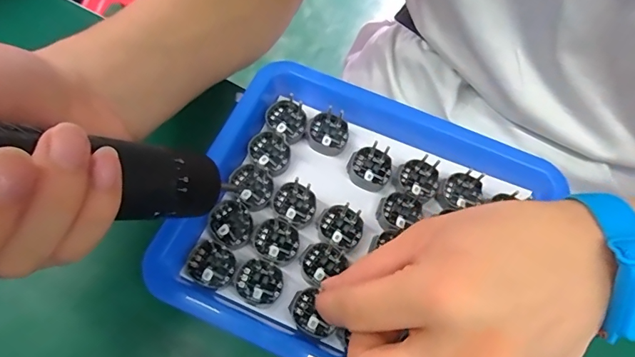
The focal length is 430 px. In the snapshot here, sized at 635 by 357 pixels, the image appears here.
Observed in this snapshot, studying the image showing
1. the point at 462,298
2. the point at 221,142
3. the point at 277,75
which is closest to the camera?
the point at 462,298

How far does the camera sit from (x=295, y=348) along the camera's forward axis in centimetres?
23.3

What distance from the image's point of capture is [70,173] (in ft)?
0.461

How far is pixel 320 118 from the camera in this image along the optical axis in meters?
0.290

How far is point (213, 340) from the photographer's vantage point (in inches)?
9.58

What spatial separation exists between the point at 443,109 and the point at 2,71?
301 millimetres

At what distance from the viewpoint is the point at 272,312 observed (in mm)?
246

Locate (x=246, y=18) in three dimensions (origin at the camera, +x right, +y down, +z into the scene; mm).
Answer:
(-51, -115, 306)

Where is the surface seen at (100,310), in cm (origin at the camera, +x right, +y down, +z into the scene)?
(-11.8, 7.1, 23.1)

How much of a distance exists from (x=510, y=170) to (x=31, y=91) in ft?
0.876

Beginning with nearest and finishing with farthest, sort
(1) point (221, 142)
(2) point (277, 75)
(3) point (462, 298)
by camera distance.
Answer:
1. (3) point (462, 298)
2. (1) point (221, 142)
3. (2) point (277, 75)

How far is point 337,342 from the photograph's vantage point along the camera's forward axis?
0.793ft

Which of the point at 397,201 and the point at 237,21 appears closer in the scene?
the point at 397,201

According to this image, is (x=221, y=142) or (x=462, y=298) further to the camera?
(x=221, y=142)

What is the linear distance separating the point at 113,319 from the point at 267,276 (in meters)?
0.086

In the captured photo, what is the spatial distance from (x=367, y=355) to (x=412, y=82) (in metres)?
0.262

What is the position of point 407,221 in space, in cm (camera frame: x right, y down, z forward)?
(5.6, 2.7, 26.8)

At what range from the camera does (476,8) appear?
0.283 meters

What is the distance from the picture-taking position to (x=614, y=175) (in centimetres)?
32.7

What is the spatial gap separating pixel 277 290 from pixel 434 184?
12.1 centimetres

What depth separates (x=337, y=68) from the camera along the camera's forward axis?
1.301 m

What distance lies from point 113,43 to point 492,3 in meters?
0.232
